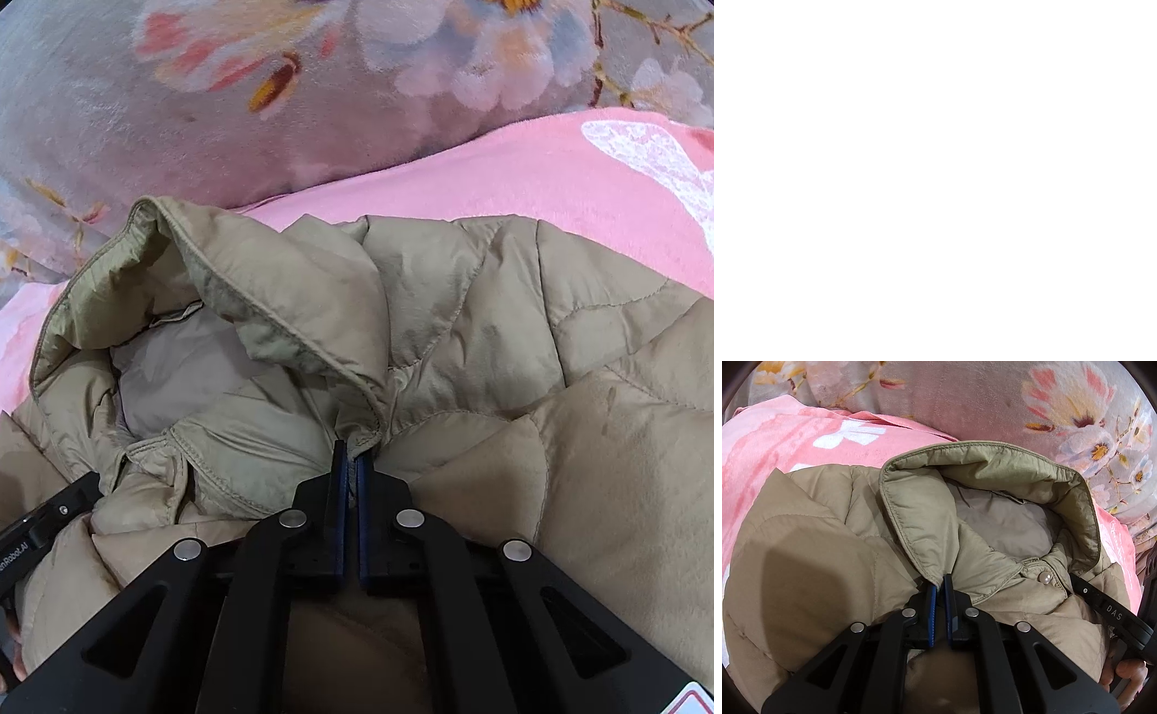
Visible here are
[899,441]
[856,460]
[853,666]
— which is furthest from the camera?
[899,441]

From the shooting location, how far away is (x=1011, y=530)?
0.154 metres

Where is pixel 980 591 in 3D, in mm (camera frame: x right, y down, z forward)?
(29, 38, 112)

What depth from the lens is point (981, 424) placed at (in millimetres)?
236

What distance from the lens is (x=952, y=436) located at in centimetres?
27.7

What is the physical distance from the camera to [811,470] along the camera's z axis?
4.30 inches

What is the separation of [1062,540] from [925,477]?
163mm

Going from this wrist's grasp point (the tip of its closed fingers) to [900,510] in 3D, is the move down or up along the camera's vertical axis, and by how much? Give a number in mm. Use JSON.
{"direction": "up", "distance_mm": 53}

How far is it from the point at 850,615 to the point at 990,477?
0.514 ft

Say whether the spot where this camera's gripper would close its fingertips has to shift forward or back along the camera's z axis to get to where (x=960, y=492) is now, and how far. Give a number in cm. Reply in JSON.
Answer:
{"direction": "forward", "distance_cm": 3.0}

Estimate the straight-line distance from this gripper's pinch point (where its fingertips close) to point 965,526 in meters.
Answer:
0.050

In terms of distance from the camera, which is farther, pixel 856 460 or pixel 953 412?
pixel 953 412

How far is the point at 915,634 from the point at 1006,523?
13.4cm

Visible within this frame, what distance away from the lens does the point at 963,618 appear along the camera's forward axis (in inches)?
2.88

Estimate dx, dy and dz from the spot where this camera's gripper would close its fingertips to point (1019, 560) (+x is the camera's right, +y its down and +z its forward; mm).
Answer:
(72, -13, 6)

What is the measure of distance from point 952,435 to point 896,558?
0.271m

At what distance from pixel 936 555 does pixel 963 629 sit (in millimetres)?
55

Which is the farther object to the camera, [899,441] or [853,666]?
[899,441]

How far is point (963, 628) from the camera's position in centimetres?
6.9

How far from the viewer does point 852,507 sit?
0.117 meters

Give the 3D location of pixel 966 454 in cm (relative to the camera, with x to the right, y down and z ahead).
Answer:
(2.2, -6.9, 12.6)

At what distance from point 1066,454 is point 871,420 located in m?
0.391

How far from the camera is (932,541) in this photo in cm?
11.3

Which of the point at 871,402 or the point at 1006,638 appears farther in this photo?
the point at 871,402

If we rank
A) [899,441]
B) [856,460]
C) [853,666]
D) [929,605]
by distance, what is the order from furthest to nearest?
[899,441]
[856,460]
[929,605]
[853,666]

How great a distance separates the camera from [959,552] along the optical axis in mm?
127

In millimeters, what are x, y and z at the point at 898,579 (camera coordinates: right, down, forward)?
(-26, 27, 102)
